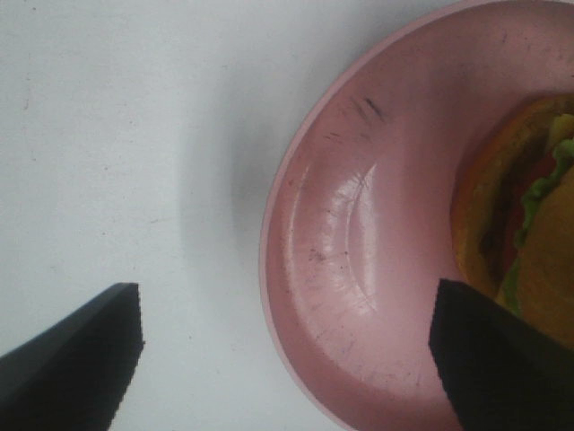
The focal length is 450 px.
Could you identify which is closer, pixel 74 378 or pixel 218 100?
pixel 74 378

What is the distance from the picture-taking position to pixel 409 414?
23.0 centimetres

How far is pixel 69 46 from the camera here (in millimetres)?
187

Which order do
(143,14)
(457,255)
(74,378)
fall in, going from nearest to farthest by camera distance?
(74,378) < (143,14) < (457,255)

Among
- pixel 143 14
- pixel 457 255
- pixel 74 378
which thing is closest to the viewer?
pixel 74 378

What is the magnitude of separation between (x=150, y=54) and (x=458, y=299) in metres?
0.155

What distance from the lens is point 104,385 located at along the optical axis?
9.8 cm

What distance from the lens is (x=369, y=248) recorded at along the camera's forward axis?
220 millimetres

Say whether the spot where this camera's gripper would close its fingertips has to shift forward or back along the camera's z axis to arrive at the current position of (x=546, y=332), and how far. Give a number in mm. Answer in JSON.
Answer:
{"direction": "forward", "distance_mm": 32}

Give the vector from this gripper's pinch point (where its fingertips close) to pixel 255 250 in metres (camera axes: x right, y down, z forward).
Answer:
(-0.016, -0.006, 0.095)

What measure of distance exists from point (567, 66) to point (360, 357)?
16.2 centimetres

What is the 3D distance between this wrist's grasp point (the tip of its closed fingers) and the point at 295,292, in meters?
0.094

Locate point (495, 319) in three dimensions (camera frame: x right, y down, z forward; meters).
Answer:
(0.044, 0.025, 0.095)

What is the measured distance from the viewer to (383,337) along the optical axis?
0.753 feet

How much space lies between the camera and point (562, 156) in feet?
0.525

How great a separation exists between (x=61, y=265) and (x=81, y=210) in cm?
2.8

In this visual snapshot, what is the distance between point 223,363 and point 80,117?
135mm

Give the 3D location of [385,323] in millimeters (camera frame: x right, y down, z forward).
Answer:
(50, 64, 229)

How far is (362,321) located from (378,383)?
34mm

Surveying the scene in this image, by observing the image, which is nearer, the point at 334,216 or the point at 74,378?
the point at 74,378

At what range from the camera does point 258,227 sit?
0.213 meters

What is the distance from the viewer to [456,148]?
0.208 meters

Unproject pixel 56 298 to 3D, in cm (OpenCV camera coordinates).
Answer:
(-10.8, 4.7, 21.0)

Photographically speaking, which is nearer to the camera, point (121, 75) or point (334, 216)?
point (121, 75)

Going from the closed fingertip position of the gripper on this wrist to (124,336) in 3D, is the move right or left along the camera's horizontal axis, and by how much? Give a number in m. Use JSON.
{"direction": "left", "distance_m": 0.039}

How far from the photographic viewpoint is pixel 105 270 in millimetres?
210

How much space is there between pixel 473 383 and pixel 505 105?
5.57 inches
